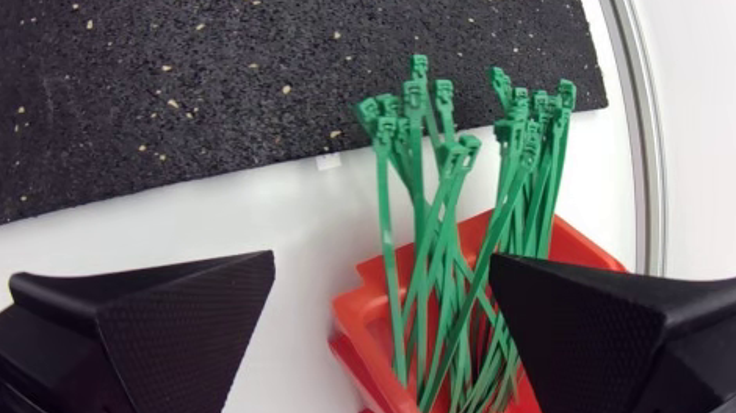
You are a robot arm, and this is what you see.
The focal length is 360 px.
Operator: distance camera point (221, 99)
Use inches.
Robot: Approximately 6.8 inches.
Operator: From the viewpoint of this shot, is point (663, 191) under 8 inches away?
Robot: No.
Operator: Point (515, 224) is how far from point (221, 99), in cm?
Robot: Approximately 16.9 centimetres.
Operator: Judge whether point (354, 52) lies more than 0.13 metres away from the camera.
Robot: Yes.
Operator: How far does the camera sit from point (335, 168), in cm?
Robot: Approximately 21.4 centimetres.
